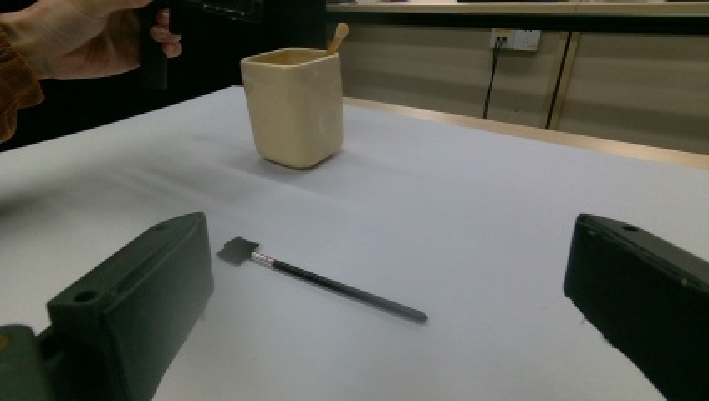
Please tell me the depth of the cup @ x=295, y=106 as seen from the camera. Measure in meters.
0.349

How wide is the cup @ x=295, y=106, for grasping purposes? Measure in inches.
3.8

